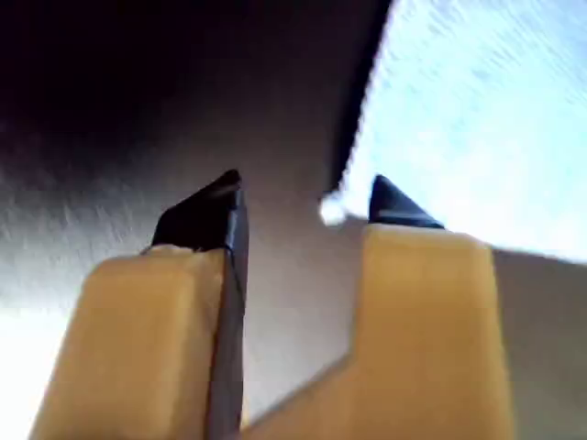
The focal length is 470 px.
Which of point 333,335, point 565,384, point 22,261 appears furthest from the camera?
point 565,384

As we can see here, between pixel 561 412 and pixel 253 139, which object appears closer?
pixel 253 139

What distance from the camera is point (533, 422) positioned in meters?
0.368

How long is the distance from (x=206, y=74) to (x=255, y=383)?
0.150m

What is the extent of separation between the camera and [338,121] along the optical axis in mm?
219

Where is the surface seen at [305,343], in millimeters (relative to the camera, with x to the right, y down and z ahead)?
(3, 55, 247)

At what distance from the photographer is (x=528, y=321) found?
30.9 centimetres

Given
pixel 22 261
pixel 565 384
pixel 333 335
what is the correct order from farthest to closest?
pixel 565 384 → pixel 333 335 → pixel 22 261

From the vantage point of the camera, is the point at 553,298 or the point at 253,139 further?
the point at 553,298

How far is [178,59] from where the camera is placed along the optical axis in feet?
0.595

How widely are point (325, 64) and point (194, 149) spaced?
0.070 metres

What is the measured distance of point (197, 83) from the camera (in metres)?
0.187

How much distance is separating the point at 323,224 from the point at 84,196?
10.8cm

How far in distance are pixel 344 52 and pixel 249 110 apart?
0.052 m

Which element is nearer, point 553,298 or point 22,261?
point 22,261

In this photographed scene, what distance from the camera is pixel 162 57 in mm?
179

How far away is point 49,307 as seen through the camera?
7.36 inches

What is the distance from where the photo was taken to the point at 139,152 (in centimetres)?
18.5

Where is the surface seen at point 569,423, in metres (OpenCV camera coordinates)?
(0.231, 0.159, 0.395)

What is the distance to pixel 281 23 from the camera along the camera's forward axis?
19.5 centimetres

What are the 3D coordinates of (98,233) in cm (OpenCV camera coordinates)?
(-8.1, -0.2, 18.7)

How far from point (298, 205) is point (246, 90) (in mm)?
58

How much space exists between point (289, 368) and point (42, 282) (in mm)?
126
